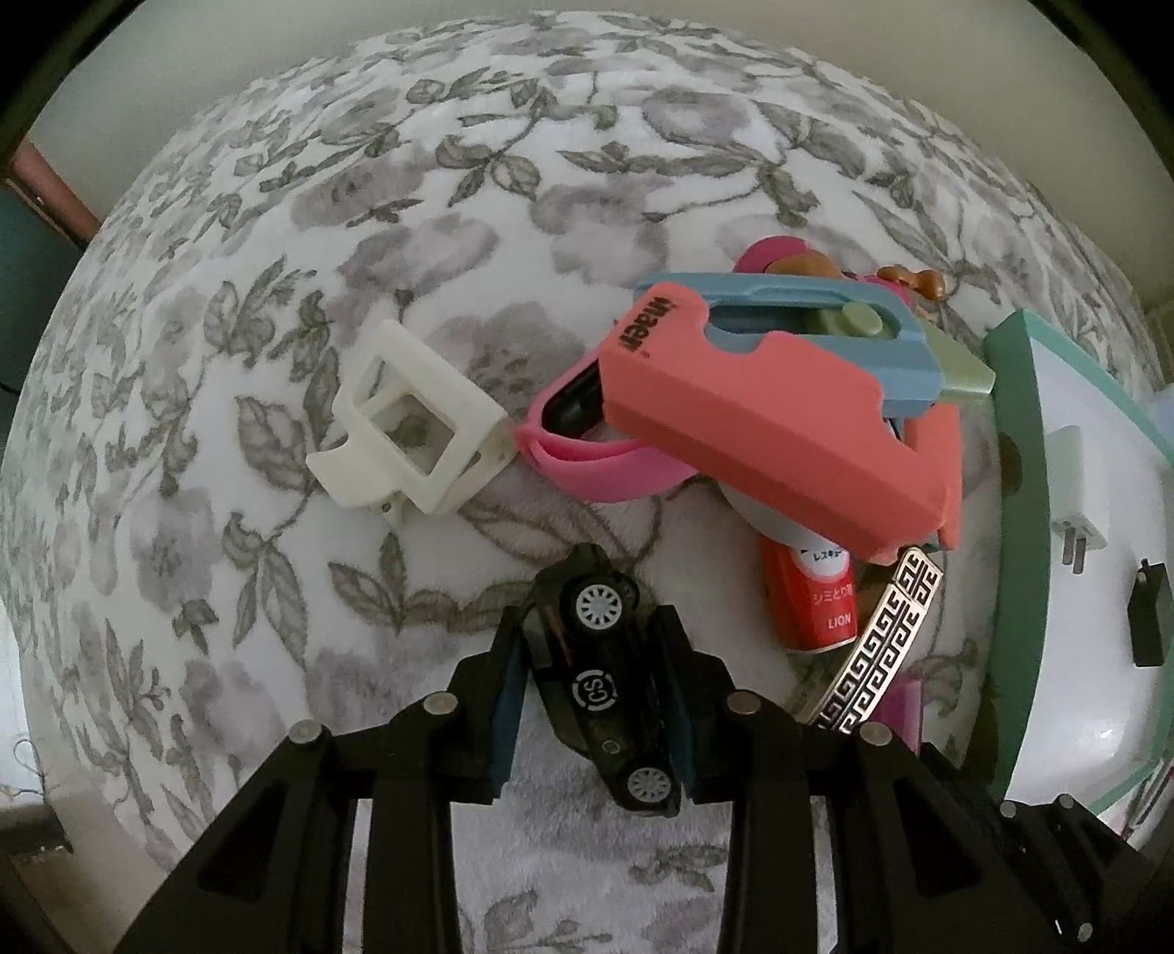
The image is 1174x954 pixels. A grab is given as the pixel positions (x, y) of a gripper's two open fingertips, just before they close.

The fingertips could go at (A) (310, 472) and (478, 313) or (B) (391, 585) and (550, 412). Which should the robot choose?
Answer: A

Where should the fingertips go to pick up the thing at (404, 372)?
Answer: [[336, 522], [482, 357]]

